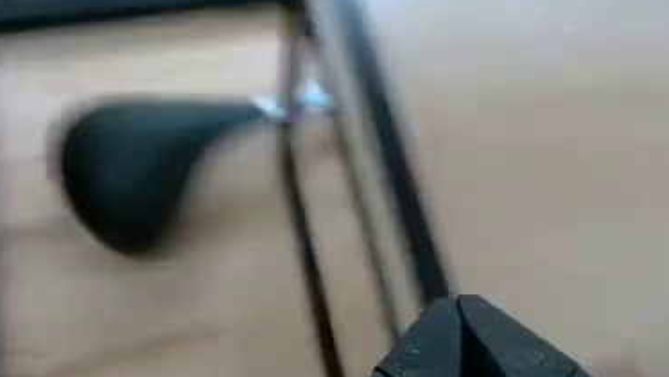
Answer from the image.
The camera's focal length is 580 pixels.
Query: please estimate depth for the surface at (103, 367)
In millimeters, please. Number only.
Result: 310
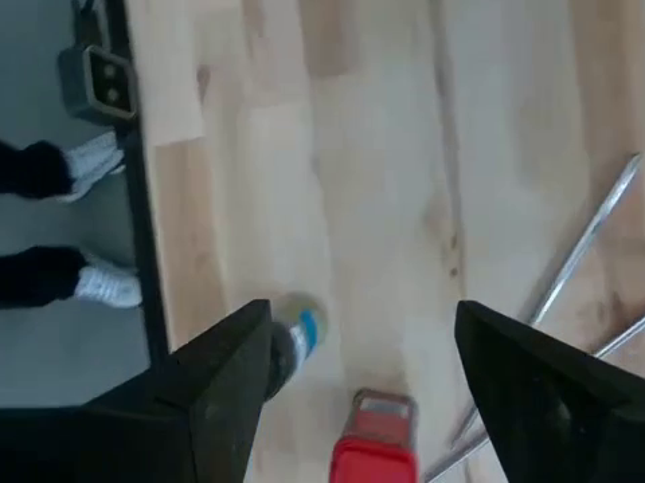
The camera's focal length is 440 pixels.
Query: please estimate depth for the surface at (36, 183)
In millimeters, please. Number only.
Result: 1063
